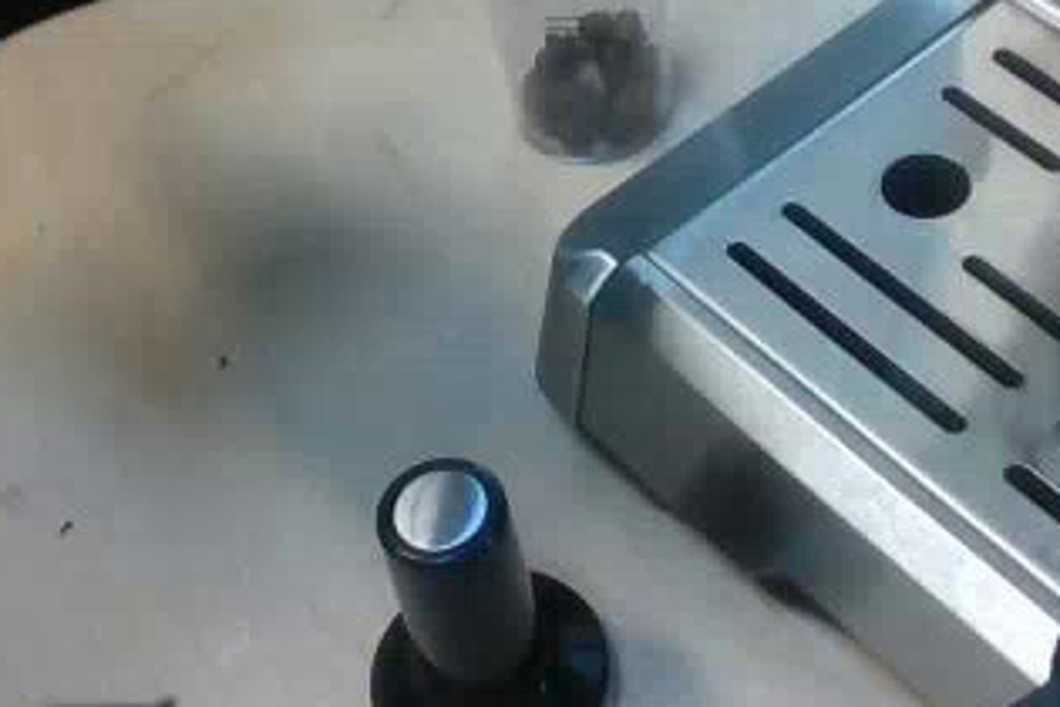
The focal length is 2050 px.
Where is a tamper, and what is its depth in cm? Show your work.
Pixel: (489, 637)
Edge pixels: (373, 704), (550, 576)
Apparent span = √((550 - 373)² + (704 - 576)²) = 218 px
Physical span ≈ 4.5 cm
Depth = focal length · physical span / apparent span = 2050 · 4.5 / 218 = 42.3 cm
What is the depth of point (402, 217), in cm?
52.0
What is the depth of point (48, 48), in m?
0.572
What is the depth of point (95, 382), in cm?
49.7
